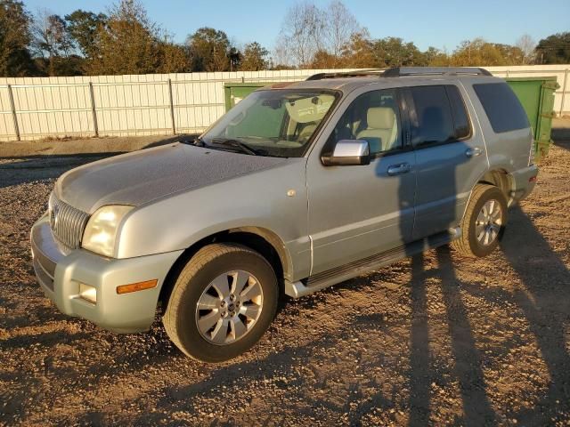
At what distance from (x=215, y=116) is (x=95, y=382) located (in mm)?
18650

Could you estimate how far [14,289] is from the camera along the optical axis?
4531 mm

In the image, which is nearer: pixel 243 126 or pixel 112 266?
pixel 112 266

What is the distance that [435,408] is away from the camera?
2.84 m

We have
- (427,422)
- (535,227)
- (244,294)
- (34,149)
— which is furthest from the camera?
(34,149)

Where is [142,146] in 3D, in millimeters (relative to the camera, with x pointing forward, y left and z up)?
(18391, 5461, 2569)

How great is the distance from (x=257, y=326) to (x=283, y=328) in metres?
0.42

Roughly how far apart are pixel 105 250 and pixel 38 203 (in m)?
5.58

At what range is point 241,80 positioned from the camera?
2114 centimetres

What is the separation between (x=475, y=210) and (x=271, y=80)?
52.7 feet

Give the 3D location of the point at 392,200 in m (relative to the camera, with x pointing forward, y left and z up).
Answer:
(4.07, -0.91, 0.11)

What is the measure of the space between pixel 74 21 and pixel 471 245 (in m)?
48.2

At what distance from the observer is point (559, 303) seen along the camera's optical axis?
164 inches

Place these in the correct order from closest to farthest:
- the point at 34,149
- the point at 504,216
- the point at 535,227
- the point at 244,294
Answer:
1. the point at 244,294
2. the point at 504,216
3. the point at 535,227
4. the point at 34,149

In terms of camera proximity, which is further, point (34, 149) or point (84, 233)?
point (34, 149)

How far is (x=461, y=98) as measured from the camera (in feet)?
15.7

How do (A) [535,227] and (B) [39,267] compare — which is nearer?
(B) [39,267]

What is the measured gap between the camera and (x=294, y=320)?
395cm

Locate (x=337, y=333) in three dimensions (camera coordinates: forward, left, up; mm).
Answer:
(3744, -405, -932)

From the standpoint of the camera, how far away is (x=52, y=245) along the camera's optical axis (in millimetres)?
3406

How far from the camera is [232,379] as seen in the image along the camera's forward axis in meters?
3.17

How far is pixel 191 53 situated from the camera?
34656 mm

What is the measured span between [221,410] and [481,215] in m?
3.50
